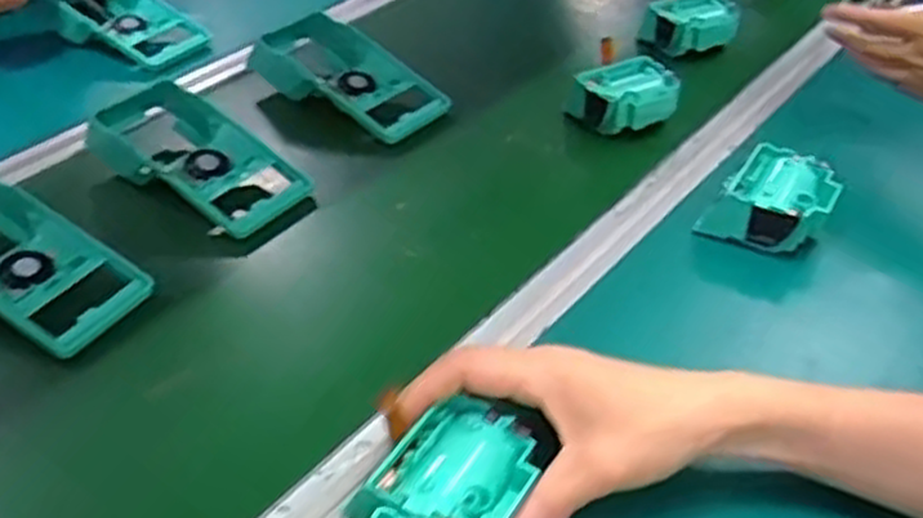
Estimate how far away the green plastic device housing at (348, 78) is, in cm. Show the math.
Edges: (264, 35), (439, 117)
Real size ≈ 17.8 cm
Apparent size = sqrt((439 - 264)^2 + (117 - 35)^2) = 193 px
Focal length ≈ 900 px
Distance = focal length * real size / apparent size = 900 * 17.8 / 193 = 83.0 cm
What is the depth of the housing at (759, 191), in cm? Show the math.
Edges: (692, 230), (843, 186)
Real size ≈ 11.1 cm
Apparent size = sqrt((843 - 692)^2 + (230 - 186)^2) = 157 px
Distance = focal length * real size / apparent size = 900 * 11.1 / 157 = 63.6 cm
